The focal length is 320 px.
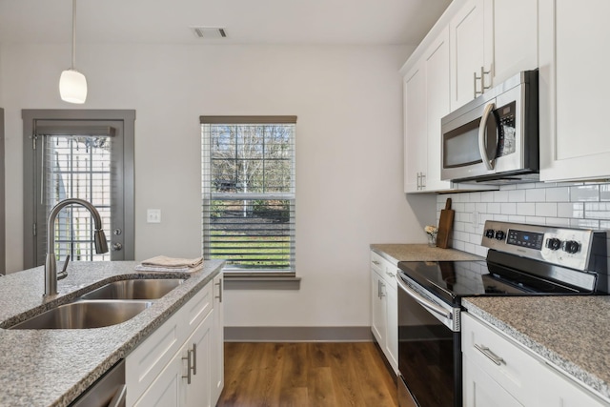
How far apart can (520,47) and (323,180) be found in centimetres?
178

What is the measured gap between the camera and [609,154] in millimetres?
999

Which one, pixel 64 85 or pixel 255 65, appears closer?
pixel 64 85

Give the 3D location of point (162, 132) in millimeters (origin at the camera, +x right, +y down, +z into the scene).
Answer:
(-1303, -654, 2934)

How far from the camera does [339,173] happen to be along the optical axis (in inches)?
115

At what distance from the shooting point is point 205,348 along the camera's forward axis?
1.69 m

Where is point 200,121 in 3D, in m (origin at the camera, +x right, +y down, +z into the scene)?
(-0.94, -0.74, 2.90)

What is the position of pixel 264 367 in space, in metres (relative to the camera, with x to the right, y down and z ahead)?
(-0.31, 1.25, 2.45)

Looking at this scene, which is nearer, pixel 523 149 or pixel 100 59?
pixel 523 149

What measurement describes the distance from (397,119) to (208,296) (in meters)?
2.22

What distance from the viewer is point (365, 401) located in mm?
2047

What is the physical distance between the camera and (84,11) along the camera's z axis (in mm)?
2455

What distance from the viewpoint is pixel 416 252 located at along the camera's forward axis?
96.3 inches

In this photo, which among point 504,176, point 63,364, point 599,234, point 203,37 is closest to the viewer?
point 63,364

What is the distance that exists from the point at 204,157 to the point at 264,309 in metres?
1.49

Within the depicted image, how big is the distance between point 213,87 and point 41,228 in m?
2.03

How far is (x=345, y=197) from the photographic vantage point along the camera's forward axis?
2.93 m

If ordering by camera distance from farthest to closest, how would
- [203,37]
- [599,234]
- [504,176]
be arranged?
[203,37] > [504,176] > [599,234]

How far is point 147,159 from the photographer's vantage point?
2932mm

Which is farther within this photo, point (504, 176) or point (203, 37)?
point (203, 37)

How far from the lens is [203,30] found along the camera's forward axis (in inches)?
106

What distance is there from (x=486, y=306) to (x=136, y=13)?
2.98m

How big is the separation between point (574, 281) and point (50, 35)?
4.04 m
